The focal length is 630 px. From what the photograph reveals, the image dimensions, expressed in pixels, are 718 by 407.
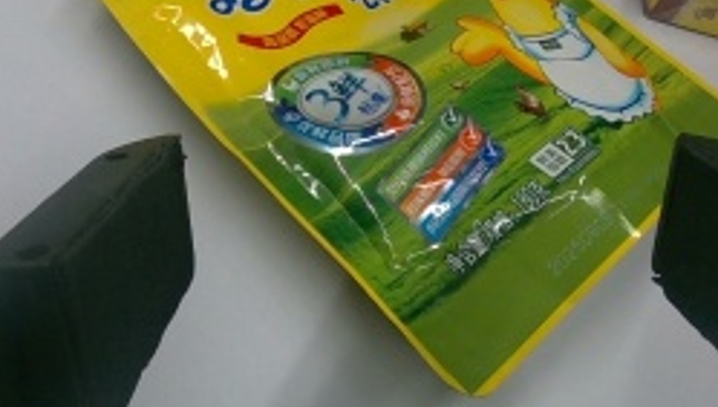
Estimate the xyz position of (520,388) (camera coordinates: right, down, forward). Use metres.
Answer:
(0.040, 0.046, 0.154)

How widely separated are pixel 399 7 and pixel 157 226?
5.17 inches

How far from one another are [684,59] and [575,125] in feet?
0.338

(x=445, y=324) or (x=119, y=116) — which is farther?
(x=119, y=116)

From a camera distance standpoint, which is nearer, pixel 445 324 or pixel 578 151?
pixel 445 324

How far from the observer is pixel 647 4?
0.801 feet

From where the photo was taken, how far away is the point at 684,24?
9.54 inches

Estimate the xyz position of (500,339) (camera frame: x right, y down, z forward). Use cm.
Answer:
(3.1, 3.0, 13.7)

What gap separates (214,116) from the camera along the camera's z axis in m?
0.160

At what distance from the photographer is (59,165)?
16.1 cm

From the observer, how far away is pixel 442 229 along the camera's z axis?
0.148 metres

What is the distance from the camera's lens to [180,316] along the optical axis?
5.79 inches

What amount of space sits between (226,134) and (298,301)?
0.045 metres

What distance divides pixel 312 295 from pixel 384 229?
0.026m

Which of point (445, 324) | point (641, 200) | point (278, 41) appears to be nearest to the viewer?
point (445, 324)

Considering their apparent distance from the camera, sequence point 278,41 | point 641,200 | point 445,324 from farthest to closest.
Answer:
point 278,41
point 641,200
point 445,324

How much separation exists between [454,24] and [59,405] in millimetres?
154

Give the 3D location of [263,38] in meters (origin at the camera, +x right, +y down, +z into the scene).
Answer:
(-0.027, -0.047, 0.181)

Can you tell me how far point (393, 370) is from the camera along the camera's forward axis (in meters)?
0.150

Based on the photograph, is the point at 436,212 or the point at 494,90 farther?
the point at 494,90

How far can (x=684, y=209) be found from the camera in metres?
0.090

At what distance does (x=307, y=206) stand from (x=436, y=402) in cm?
5.6

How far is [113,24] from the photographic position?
18.9 cm
